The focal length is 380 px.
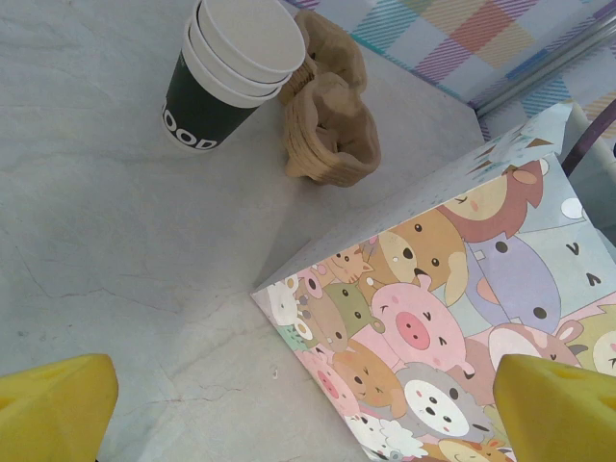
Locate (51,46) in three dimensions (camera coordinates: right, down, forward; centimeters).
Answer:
(-22.4, -16.6, 33.4)

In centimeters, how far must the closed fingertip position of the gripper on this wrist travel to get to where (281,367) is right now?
27.3

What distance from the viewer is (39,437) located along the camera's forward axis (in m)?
0.07

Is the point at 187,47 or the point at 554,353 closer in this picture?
the point at 554,353

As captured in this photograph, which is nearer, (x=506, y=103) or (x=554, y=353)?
(x=554, y=353)

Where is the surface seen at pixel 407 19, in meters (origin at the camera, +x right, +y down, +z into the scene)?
(0.191, -0.387, 0.681)

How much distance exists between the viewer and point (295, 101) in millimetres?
400

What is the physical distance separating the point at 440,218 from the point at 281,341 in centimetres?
21.9

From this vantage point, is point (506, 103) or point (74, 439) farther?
point (506, 103)

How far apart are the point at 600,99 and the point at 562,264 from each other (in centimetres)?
80.9

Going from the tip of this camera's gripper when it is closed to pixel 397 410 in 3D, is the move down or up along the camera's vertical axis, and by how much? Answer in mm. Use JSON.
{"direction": "down", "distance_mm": 100}

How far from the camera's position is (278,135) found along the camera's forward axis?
46.2cm

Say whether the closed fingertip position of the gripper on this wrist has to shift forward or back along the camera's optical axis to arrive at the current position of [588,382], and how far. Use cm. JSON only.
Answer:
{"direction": "back", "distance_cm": 2.0}

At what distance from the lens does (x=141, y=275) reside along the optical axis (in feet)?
1.01

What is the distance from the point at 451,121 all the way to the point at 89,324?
0.75m

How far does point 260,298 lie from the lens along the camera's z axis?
0.35 meters

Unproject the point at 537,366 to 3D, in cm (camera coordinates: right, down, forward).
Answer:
(5.0, 2.9, 8.0)

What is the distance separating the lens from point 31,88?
0.31 metres

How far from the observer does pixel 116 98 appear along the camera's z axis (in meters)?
0.35

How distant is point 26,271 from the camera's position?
0.26 m

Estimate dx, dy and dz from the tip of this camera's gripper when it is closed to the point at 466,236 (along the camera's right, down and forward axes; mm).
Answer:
(81, -33, 95)

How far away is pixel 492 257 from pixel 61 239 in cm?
29.2

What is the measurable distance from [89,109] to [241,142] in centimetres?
15.1

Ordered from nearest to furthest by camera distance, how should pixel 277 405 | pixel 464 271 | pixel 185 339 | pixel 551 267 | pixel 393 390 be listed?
pixel 551 267
pixel 464 271
pixel 393 390
pixel 185 339
pixel 277 405

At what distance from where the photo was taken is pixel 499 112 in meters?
0.91

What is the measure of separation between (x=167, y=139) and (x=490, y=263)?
1.013 ft

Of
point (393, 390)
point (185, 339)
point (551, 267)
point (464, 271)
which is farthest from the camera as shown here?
point (185, 339)
